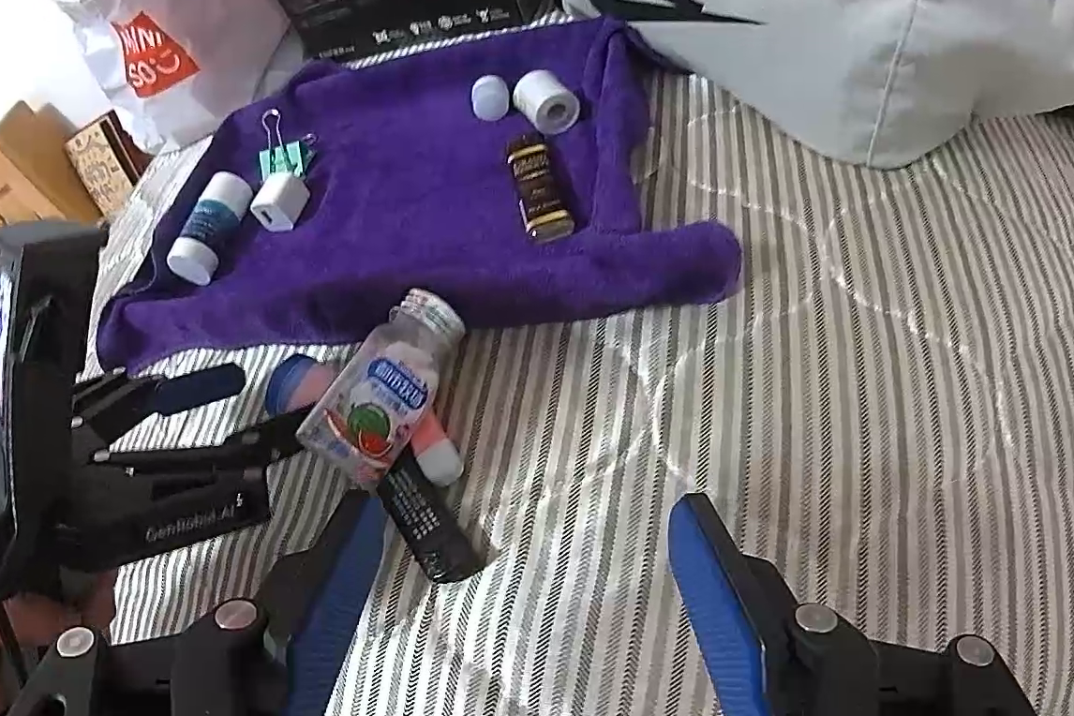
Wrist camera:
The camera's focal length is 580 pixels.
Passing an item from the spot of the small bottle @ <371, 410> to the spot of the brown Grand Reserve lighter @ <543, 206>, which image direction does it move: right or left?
Right.
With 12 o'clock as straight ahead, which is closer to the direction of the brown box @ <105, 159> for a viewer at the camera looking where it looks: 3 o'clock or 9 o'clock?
9 o'clock.
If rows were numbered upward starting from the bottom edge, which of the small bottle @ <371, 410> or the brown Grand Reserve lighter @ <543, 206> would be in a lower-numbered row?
The small bottle.
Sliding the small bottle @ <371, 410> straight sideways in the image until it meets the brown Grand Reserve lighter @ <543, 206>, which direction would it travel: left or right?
Right.
